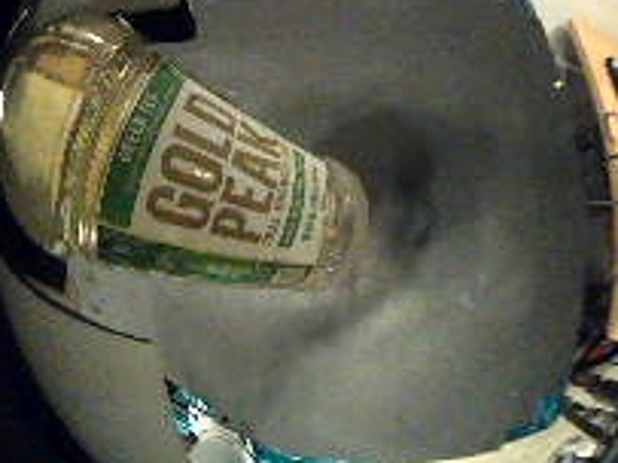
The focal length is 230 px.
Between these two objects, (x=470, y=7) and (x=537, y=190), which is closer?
(x=537, y=190)

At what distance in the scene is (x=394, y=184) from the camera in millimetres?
246

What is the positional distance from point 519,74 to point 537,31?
0.164 meters

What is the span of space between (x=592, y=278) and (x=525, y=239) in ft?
2.116

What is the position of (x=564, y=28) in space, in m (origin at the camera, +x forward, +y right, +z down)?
(0.185, 0.633, -0.511)

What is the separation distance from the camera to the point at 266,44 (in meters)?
0.313

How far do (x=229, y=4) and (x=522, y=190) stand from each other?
65.0 cm

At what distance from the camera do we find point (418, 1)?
246mm

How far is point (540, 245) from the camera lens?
0.632 feet

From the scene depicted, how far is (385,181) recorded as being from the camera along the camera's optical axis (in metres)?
0.249

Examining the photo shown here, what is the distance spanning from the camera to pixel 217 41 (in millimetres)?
345

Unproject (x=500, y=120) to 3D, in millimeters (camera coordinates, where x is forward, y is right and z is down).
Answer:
(207, 245, -138)

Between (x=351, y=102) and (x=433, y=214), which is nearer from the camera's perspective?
(x=433, y=214)

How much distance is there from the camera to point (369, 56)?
0.263m

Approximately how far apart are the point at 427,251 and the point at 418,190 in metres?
0.070

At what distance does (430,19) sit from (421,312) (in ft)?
1.447

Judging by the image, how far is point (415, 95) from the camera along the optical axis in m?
0.242

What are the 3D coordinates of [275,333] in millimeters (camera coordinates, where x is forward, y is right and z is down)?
(277, -44, 118)

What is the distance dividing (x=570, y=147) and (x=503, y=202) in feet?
0.523

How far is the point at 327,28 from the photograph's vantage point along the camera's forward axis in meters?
0.286
